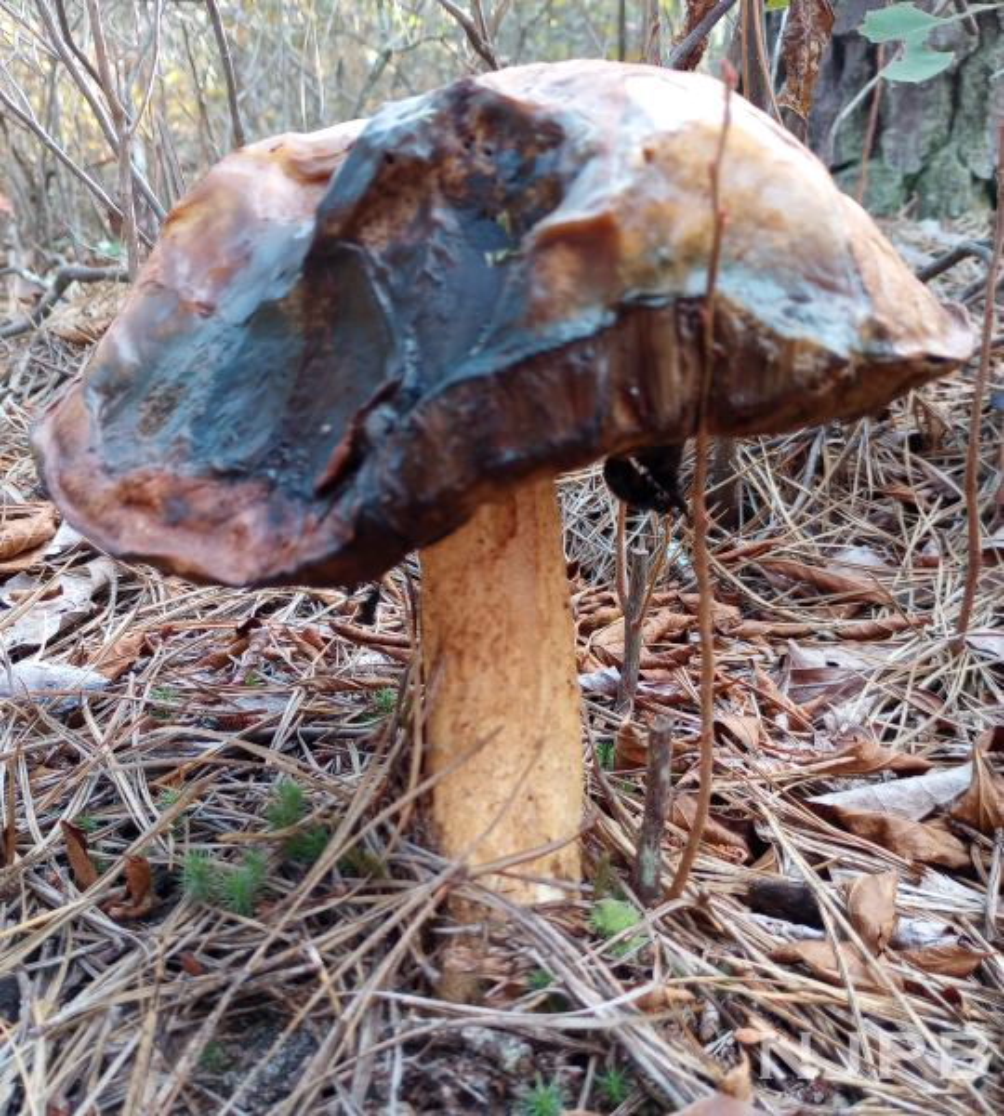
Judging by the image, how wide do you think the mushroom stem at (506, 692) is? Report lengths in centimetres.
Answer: 2.5
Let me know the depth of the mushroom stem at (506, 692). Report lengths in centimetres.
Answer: 21.8
